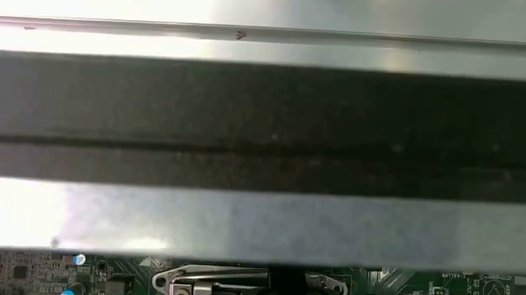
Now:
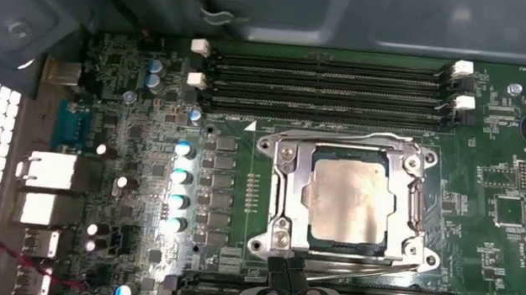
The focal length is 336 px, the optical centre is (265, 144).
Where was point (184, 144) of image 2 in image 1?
[70, 292]
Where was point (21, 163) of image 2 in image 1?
out of view
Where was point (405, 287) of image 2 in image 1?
out of view
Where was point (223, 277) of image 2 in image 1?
out of view
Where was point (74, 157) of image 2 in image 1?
out of view
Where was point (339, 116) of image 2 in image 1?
hidden
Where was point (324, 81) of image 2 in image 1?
hidden
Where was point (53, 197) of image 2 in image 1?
out of view
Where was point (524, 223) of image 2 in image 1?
out of view
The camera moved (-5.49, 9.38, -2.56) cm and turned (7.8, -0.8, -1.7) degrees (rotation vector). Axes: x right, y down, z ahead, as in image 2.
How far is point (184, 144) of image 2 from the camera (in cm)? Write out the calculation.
Same point in image 1: (70, 292)
Lens distortion: small
Corrected for the turn = (70, 292) rotated by (-7.8, 0.8, 1.7) degrees = (57, 343)
Shift in y = 343 - 144 = 199 px
Pixels from centre = 343 - 144 = 199 px
Depth = (focal length * move down - pixels from centre * move ahead) / shift = (336 * 9.38 - 199 * (-2.56)) / 199 = (3151.68 - (-509.44)) / 199 = 3661.12 / 199 = 18.4 cm
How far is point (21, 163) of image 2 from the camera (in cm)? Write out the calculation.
Same point in image 1: out of view, so can't triangulate
Depth: about 15.7 cm
